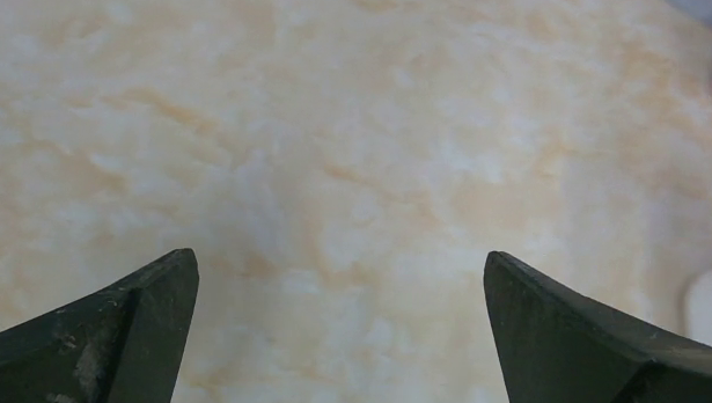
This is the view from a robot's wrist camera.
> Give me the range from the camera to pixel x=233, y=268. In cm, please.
25.1 cm
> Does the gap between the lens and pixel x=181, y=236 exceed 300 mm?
nope
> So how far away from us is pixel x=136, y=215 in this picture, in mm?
245 mm
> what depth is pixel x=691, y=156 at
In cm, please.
38.7 cm
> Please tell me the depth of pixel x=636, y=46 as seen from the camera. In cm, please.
41.2 cm
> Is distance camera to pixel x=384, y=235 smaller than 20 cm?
nope
